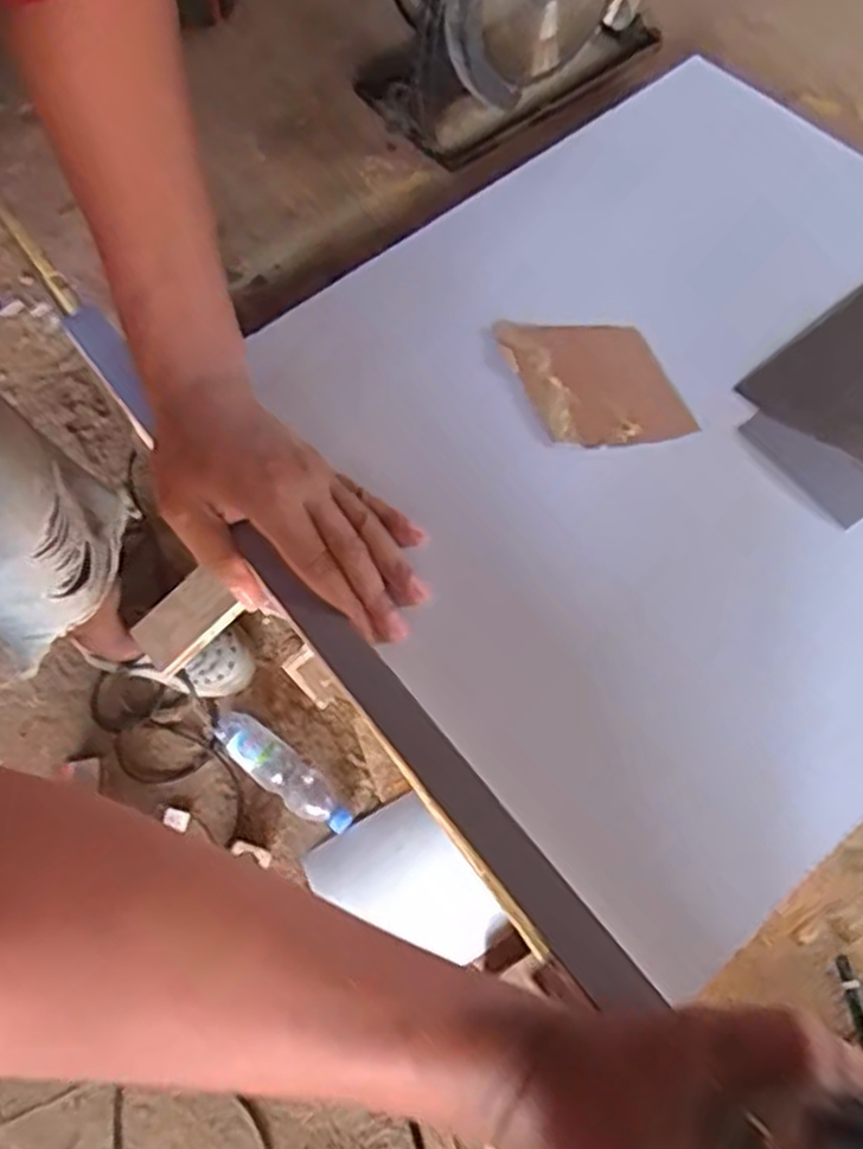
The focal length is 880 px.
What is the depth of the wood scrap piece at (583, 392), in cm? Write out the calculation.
Opposite edges: (493, 327), (698, 429)
True size ≈ 14.9 cm
Size in pixels = sqrt((698 - 493)^2 + (429 - 327)^2) = 229 px
Distance = focal length * true size / size in pixels = 880 * 14.9 / 229 = 57.3 cm
